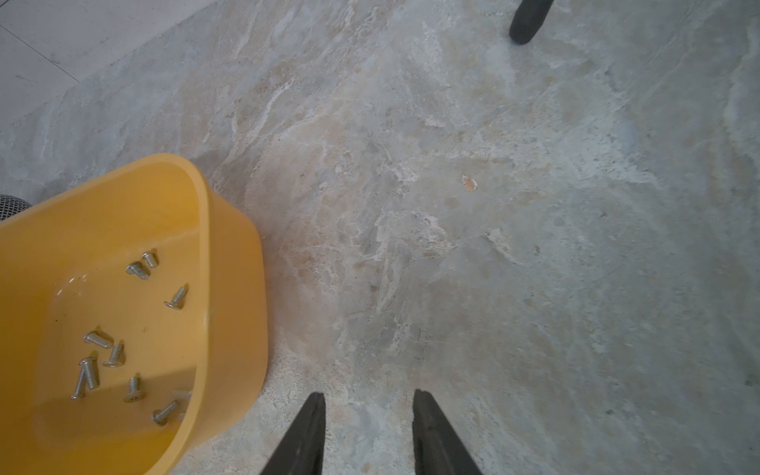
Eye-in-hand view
[INFO] the screw at (159,416) lateral displacement: left by 14.6 cm
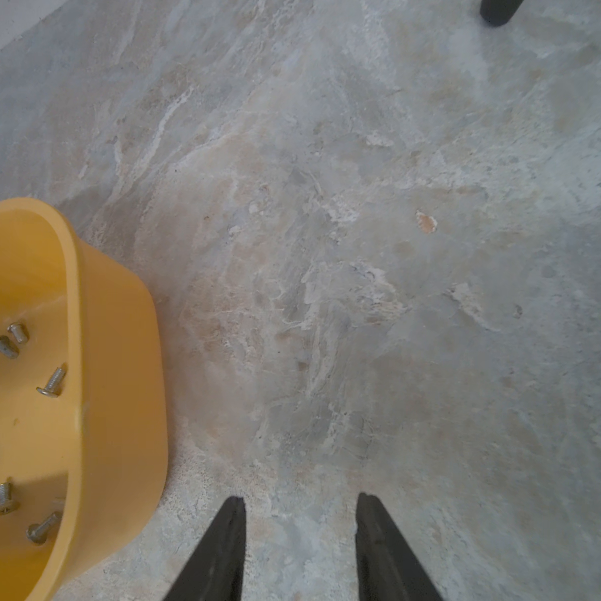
[INFO] the screw at (49,391) lateral displacement: left by 15.3 cm
